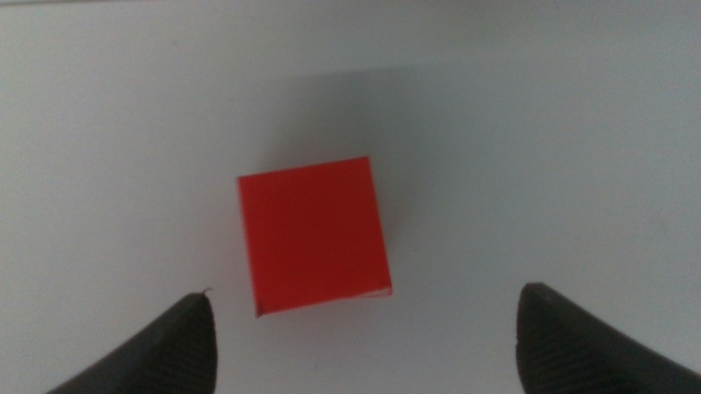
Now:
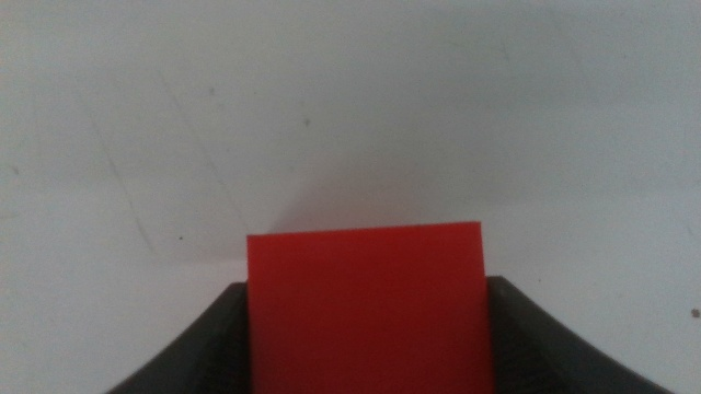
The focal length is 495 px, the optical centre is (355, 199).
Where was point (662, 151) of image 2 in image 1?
out of view
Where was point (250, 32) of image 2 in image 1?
out of view
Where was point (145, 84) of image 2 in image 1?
out of view
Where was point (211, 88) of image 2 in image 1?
out of view
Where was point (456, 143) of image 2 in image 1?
out of view
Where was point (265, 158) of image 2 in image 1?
out of view
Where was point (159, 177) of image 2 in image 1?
out of view
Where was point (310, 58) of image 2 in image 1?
out of view
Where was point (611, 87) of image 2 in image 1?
out of view
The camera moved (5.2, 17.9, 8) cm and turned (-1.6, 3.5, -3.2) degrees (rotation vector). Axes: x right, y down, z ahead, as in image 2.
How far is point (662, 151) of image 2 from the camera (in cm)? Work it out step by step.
Match in image 1: out of view, so can't triangulate
Estimated depth ~ 17.0 cm
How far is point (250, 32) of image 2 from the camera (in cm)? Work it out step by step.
Match in image 1: out of view, so can't triangulate
Estimated depth ~ 14.8 cm
